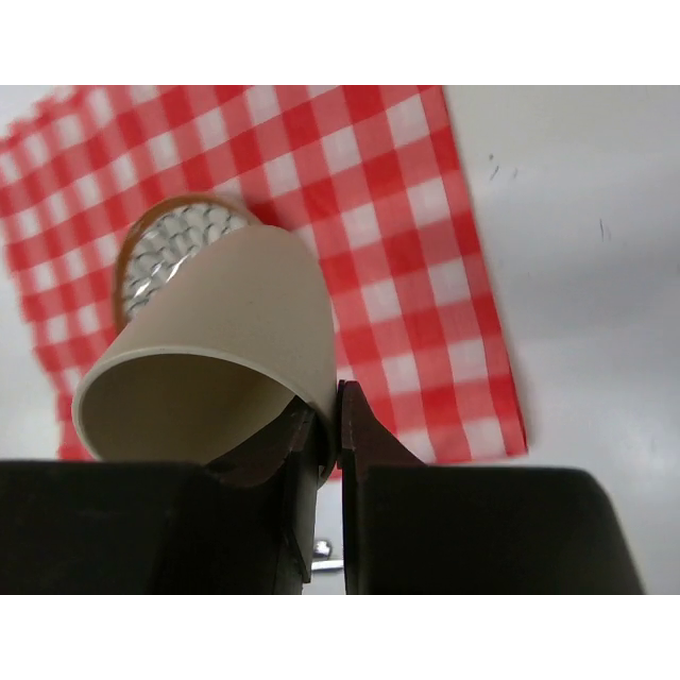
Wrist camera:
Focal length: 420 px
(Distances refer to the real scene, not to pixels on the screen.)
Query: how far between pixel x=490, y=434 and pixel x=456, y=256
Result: 14.0 cm
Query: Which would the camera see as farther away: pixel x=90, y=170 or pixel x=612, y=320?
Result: pixel x=90, y=170
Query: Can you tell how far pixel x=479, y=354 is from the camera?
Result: 32.5 cm
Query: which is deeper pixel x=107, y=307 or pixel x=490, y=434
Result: pixel x=107, y=307
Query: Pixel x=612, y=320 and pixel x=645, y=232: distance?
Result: 6.2 cm
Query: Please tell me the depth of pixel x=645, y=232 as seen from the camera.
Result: 28.2 cm
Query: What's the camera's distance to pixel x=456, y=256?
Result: 32.4 cm
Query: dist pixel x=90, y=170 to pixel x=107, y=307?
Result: 14.4 cm
